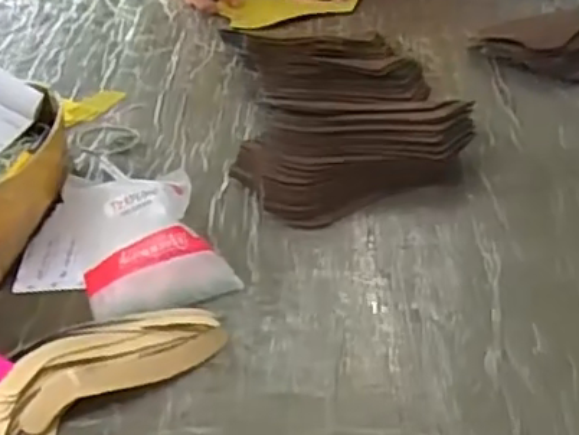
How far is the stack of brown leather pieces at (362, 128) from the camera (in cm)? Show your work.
Endpoints: (240, 145), (466, 145)
Real size ≈ 24.0 cm
Size in the image = 466 - 240 = 226 px
Focal length ≈ 810 px
Distance from the camera = focal length · real size / size in the image = 810 · 24.0 / 226 = 86.0 cm
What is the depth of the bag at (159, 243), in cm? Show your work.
Endpoints: (105, 157), (105, 319)
Real size ≈ 13.8 cm
Size in the image = 319 - 157 = 162 px
Distance from the camera = focal length · real size / size in the image = 810 · 13.8 / 162 = 69.0 cm
